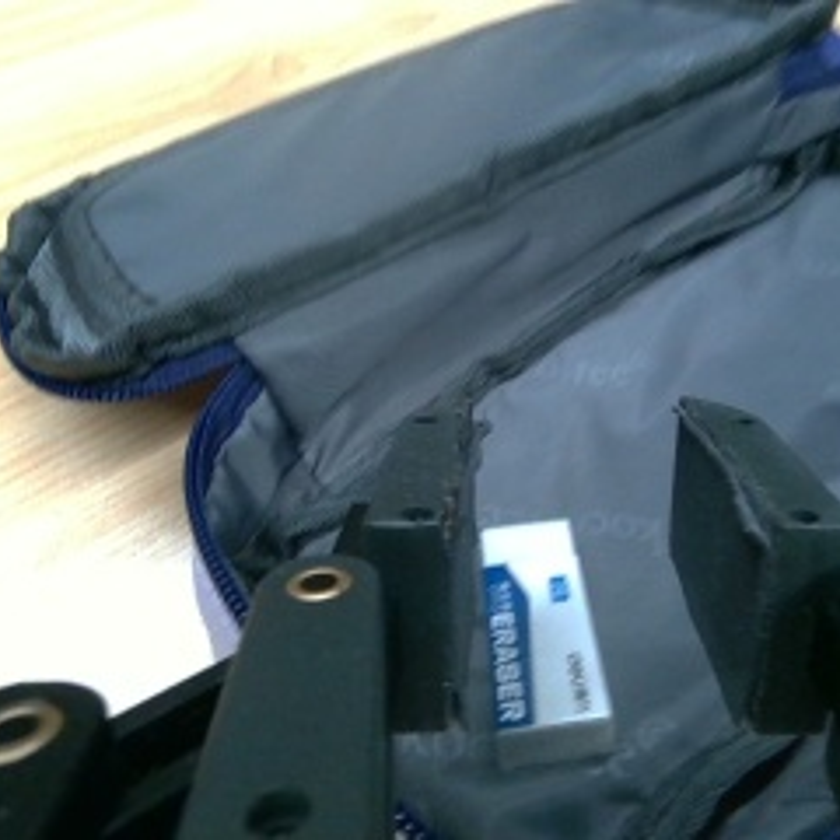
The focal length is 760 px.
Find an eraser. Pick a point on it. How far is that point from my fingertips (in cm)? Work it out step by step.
Where the fingertips would meet: pixel (565, 471), depth ~ 11.4 cm
Eraser: pixel (547, 638), depth ~ 13.4 cm
Ahead = object depth - fingertip depth = 13.4 - 11.4 = 2.0 cm
Right of the fingertips ~ -0.1 cm
Down from the fingertips ~ 3.1 cm
Total distance = sqrt(ahead**2 + right**2 + down**2) = sqrt(2.0**2 + (-0.1)**2 + 3.1**2) = 3.7 cm
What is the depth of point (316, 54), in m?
0.254
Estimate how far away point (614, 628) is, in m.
0.149
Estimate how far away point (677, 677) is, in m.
0.143
